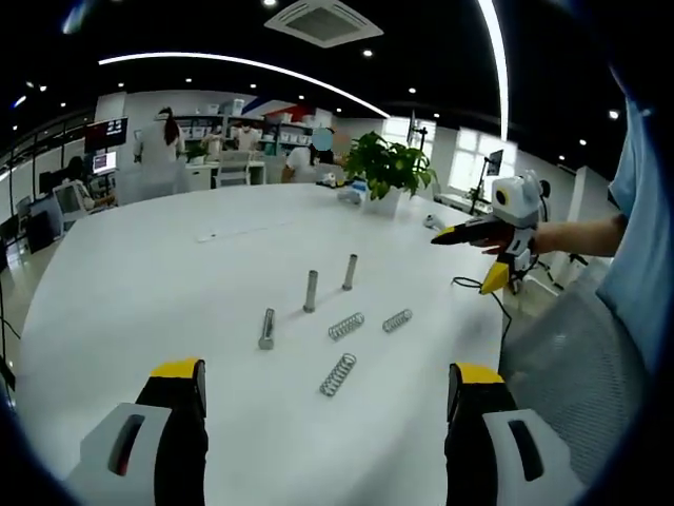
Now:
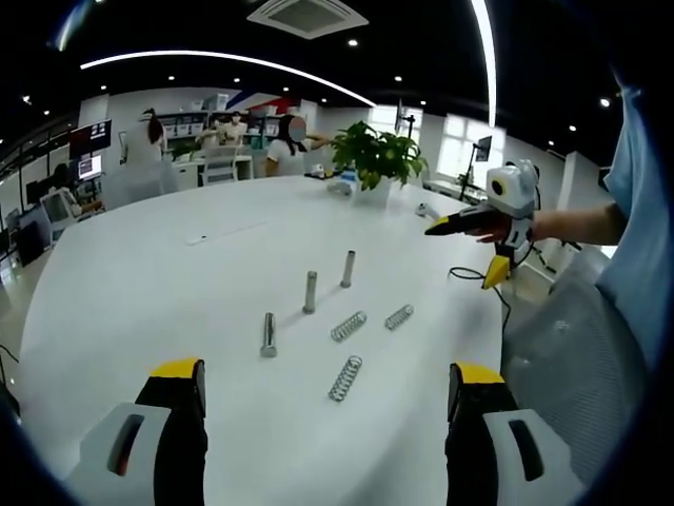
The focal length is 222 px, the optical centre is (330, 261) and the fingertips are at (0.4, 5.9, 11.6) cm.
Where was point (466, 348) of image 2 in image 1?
[463, 353]
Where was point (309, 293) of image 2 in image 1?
[309, 292]
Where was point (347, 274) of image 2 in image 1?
[348, 277]
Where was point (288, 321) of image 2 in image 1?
[288, 318]
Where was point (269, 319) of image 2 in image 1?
[269, 315]
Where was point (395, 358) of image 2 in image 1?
[390, 359]
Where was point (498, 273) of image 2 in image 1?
[497, 279]
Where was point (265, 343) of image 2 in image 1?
[264, 336]
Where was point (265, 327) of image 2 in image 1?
[265, 322]
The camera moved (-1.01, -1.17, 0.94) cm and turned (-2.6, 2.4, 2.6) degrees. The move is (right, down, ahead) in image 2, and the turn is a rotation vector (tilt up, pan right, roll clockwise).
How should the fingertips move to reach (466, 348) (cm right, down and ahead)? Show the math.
Same point in image 1: (463, 353)
Lens distortion: noticeable, but triangulation still works here
Without the rotation = (463, 353) rotated by (2.6, -2.4, -2.6) degrees = (452, 334)
Parallax in x = 452 - 466 = -14 px
Pixels from centre = 452 - 330 = 122 px
Depth = (focal length * move right - pixels from centre * move ahead) / parallax = (222 * (-1.01) - 122 * 0.94) / (-14) = (-224.22 - 114.68) / (-14) = -338.9 / (-14) = 24.2 cm
Right of the camera: about 18.3 cm
Down from the camera: about 11.8 cm
Offset = (right, down, depth) - fingertips = (18.3, 11.8, 24.2) - (0.4, 5.9, 11.6) = (17.9, 5.9, 12.6) cm
Would the fingertips close on that exact spot? no
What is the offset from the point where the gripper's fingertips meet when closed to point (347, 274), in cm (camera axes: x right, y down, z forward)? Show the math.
Same point in image 1: (348, 277)
Lens distortion: small
Without the rotation = (348, 277) rotated by (2.6, -2.4, -2.6) degrees = (339, 266)
Parallax in x = 339 - 347 = -8 px, too small to triangulate
Depth by eye: about 33.4 cm
Right of the camera = (x - centre x) * depth / focal length = (347 - 330) * 33.4 / 222 = 2.6 cm
Down from the camera = (y - centre y) * depth / focal length = (274 - 261) * 33.4 / 222 = 2.0 cm
Offset = (right, down, depth) - fingertips = (2.6, 2.0, 33.4) - (0.4, 5.9, 11.6) = (2.2, -3.9, 21.8) cm
Would the fingertips close on that exact spot? no
